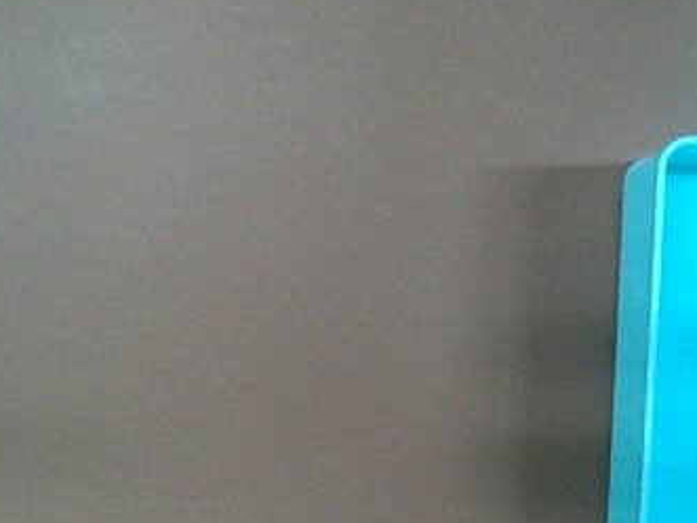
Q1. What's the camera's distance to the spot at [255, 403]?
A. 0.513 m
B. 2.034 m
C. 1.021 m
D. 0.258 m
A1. A

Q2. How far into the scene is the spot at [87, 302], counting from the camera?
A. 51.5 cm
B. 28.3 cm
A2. A

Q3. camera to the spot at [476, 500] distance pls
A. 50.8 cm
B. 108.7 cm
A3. A

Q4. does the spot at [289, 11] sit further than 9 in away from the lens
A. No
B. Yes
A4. B

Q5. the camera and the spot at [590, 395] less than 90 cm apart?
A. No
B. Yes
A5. B

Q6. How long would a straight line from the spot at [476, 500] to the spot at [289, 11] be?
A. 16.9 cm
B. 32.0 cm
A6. B

